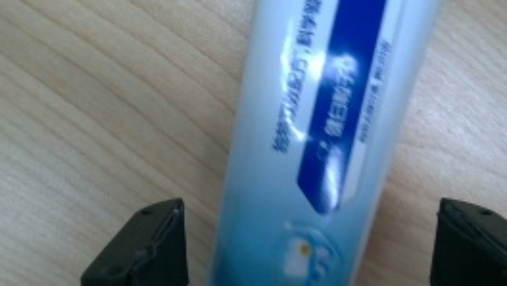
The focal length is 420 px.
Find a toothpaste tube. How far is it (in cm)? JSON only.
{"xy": [344, 23], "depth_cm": 9.5}
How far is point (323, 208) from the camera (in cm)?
9.7
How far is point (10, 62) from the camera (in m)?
0.126
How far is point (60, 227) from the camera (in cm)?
13.4
